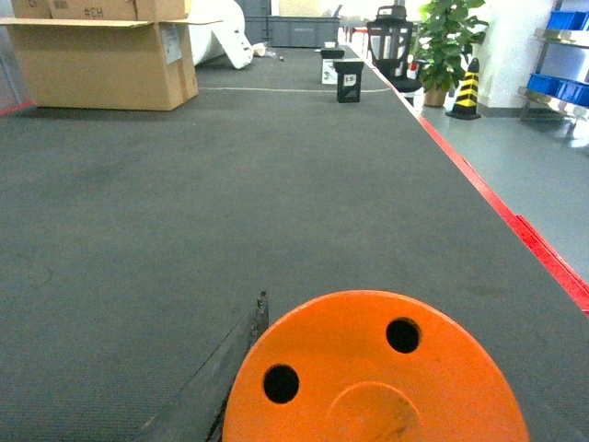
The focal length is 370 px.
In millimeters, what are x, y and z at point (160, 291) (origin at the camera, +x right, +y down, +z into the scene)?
(-167, 74, 440)

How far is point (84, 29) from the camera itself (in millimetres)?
1041

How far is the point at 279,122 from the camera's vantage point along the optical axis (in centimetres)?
107.4

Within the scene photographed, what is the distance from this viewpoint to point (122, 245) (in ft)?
1.715

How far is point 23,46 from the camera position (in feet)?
3.550

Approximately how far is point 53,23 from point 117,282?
0.913 metres

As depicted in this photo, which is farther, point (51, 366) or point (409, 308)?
point (51, 366)

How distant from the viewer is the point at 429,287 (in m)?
0.455

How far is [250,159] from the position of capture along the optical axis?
2.695 feet

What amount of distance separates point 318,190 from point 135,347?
42.5 cm

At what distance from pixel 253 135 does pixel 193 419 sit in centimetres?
94.8

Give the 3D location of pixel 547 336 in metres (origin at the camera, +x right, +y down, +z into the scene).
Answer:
(0.260, 0.113, 0.389)

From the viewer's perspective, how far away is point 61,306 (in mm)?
418

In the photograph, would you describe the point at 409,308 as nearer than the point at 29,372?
Yes

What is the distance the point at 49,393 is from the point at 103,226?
0.968ft

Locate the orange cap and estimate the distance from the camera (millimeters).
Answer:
(372, 372), 70 millimeters

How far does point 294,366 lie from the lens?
69 millimetres

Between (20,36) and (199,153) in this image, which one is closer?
(199,153)
